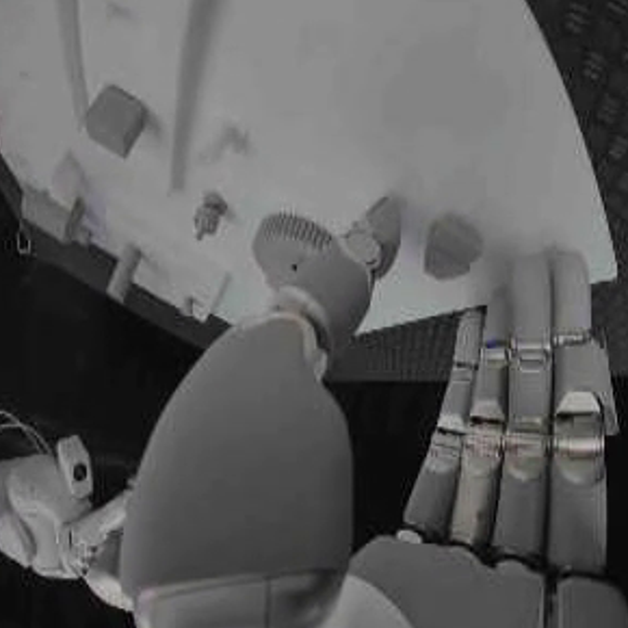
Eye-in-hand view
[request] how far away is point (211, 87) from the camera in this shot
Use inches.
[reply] The distance between the lens and point (211, 87) is 3.9 in.
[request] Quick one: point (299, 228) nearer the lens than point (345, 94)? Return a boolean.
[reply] False
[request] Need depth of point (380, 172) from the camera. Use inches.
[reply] The image puts point (380, 172) at a depth of 4.1 in.
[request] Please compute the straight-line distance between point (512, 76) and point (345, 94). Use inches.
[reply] The distance of point (512, 76) from point (345, 94) is about 1.9 in.
